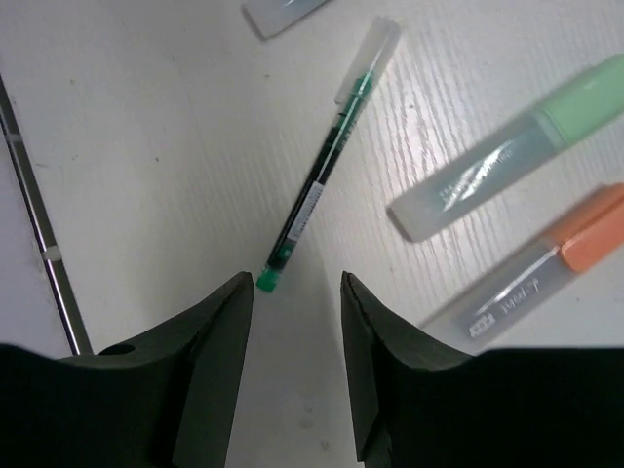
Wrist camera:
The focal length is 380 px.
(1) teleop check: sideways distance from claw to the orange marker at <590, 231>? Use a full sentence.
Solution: Laterally, the orange marker at <590, 231> lies away from the gripper tips by 12.7 centimetres right.
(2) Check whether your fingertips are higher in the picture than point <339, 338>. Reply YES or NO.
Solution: YES.
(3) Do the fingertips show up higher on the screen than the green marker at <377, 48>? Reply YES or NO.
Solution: NO.
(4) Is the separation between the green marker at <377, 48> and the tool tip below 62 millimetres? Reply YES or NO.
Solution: NO
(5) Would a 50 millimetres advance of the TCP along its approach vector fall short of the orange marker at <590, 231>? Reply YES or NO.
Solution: NO
